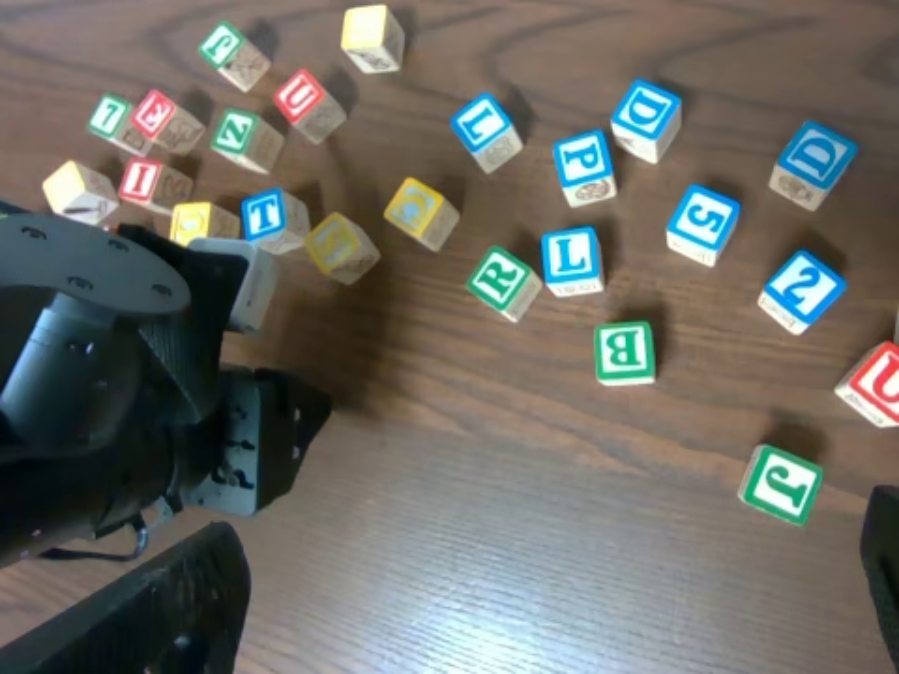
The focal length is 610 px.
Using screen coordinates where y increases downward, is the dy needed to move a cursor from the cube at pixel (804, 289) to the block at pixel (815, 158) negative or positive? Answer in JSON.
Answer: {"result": "negative"}
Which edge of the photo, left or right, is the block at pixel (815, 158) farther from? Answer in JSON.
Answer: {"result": "left"}
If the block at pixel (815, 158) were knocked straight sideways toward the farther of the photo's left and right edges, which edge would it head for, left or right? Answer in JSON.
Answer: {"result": "left"}
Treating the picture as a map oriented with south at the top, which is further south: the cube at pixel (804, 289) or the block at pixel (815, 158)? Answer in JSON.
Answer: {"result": "the block"}
